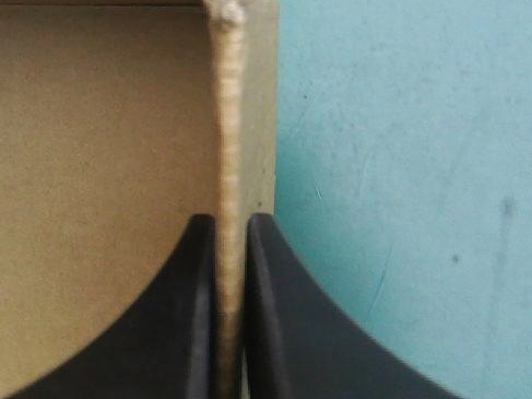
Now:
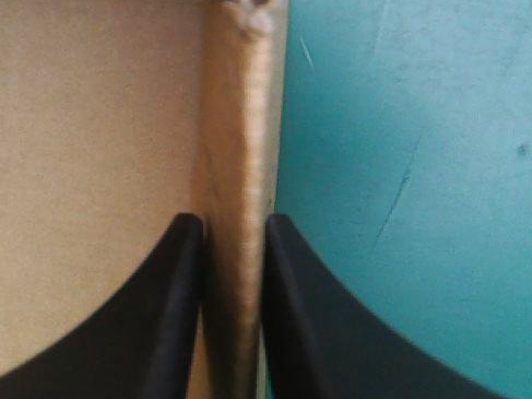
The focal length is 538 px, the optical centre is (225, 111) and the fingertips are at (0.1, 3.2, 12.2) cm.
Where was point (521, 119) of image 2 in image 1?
[453, 239]
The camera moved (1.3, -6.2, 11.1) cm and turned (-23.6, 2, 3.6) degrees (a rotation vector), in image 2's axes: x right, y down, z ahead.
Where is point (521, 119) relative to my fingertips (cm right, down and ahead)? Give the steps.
In image 1: (453, 239)
Lens distortion: small
Without the rotation = (453, 239) rotated by (23.6, -2, -3.6) degrees = (430, 0)
Parallax in y = 0 - 119 = -119 px
Pixels from centre = 0 - 111 = -111 px
Depth = (focal length × move down - pixels from centre × move ahead) / parallax = (538 × (-6.2) - (-111) × 11.1) / (-119) = (-3335.6 - (-1232.1)) / (-119) = -2103.5 / (-119) = 17.7 cm
Right of the camera = (x - centre x) × depth / focal length = (521 - 225) × 17.7 / 538 = 9.7 cm
Down from the camera = (y - centre y) × depth / focal length = (119 - 111) × 17.7 / 538 = 0.3 cm
Offset = (right, down, depth) - fingertips = (9.7, 0.3, 17.7) - (0.1, 3.2, 12.2) = (9.6, -2.9, 5.5) cm
Between the fingers? no
